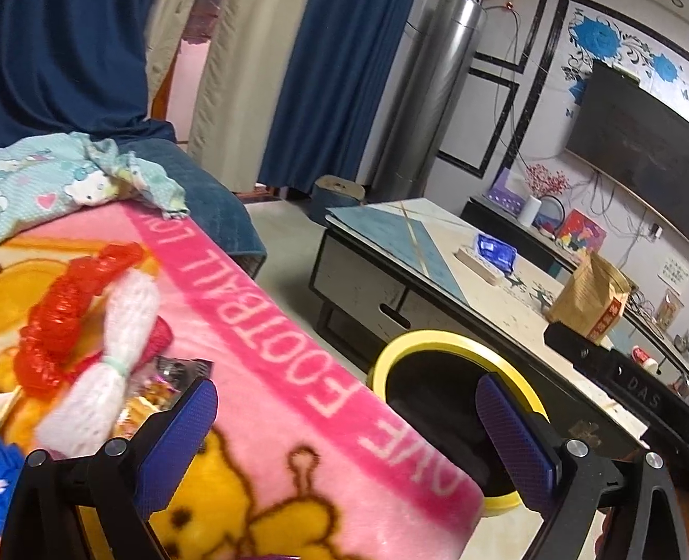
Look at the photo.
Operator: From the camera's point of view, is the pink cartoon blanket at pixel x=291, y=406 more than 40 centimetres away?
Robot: no
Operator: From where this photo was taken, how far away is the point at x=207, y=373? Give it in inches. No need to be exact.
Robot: 8 inches
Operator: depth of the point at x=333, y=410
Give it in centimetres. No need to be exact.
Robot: 24 centimetres
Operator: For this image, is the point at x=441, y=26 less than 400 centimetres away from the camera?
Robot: yes
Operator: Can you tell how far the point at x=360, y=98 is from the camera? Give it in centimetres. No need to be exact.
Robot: 180 centimetres
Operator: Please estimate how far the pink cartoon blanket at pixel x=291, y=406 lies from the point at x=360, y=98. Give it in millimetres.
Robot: 2007 millimetres
